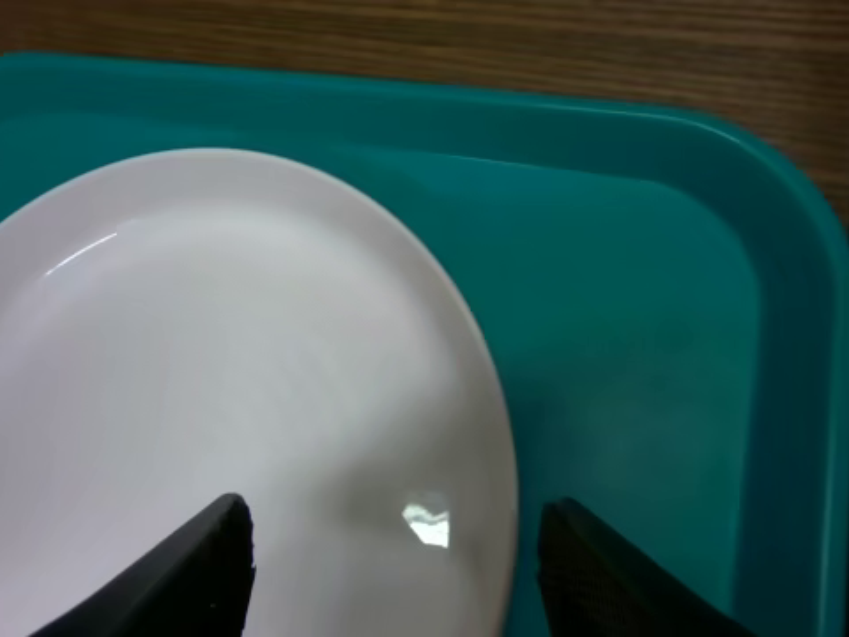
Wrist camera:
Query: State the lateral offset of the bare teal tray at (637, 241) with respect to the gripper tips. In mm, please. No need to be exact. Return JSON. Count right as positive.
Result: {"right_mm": 66}
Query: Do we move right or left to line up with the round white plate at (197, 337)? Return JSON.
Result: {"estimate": "left"}
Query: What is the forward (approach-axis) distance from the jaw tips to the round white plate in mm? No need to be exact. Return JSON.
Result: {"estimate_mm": 78}
